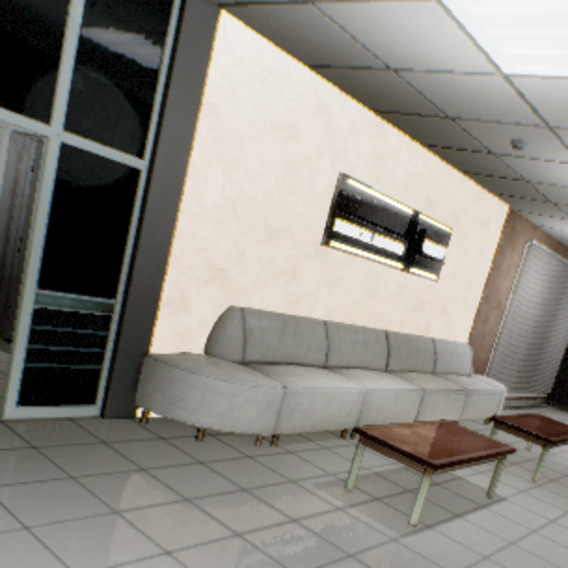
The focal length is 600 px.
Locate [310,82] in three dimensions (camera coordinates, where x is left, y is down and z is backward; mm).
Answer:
(-289, -1766, -5897)

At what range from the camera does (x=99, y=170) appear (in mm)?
4769

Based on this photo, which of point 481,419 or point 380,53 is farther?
point 481,419

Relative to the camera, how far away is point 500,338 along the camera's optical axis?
32.9 ft

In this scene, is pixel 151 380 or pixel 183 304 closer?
pixel 151 380

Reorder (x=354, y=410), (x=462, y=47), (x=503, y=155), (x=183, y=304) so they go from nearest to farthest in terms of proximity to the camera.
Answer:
1. (x=462, y=47)
2. (x=183, y=304)
3. (x=354, y=410)
4. (x=503, y=155)

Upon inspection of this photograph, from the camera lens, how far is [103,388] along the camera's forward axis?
506 centimetres

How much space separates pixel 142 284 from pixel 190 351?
82 cm

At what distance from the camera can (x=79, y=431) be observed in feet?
15.2

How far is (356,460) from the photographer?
4.56m

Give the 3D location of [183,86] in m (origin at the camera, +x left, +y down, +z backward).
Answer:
(0.70, -1.41, -4.99)

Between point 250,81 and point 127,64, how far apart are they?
1061 millimetres

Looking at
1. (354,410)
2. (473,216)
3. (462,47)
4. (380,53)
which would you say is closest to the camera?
(462,47)

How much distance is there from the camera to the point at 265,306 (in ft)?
19.9

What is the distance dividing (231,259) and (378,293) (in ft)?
7.79

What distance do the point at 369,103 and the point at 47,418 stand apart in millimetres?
4108

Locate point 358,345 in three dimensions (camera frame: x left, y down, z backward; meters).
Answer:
(-0.88, 0.74, -6.87)

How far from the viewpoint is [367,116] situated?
257 inches

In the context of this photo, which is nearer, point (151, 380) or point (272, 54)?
point (151, 380)

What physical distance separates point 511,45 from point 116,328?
11.5 ft

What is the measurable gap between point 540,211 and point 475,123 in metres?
3.67

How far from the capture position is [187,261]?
534 cm

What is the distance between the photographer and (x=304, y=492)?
4350mm
